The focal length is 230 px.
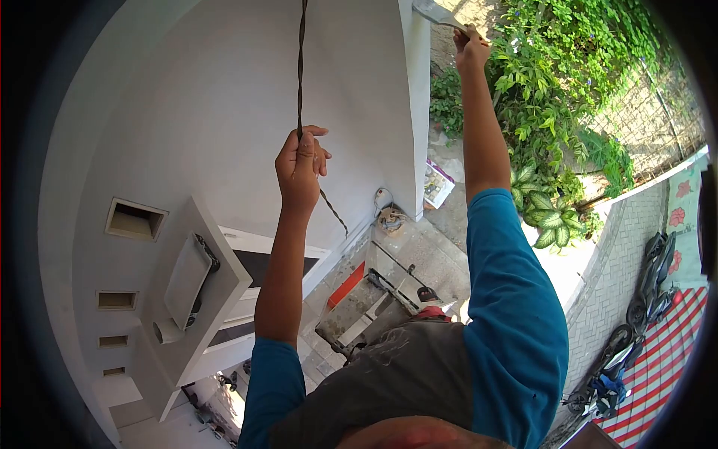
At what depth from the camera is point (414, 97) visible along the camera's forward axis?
2.225 feet

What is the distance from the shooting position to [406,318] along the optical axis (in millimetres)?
668

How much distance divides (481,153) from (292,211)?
0.340m

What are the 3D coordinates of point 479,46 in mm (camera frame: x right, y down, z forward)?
(245, -380, 341)

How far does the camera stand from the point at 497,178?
352 mm

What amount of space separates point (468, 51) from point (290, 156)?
16.79 inches

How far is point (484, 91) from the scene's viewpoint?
0.366 metres

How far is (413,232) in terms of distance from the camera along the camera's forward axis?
256.4cm

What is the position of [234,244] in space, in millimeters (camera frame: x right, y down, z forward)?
(-615, 102, 957)

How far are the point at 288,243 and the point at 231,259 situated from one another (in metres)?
0.380

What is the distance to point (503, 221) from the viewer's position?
280mm

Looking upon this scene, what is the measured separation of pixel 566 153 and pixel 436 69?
1.905 metres

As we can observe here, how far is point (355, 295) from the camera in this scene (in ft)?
2.327

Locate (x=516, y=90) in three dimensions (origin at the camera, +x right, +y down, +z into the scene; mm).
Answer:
(1374, -1203, 1501)

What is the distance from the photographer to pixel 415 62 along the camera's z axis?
0.526 m

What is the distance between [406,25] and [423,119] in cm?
48.7

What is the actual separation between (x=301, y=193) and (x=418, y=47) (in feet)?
1.706

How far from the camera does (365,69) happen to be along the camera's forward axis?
2.277ft
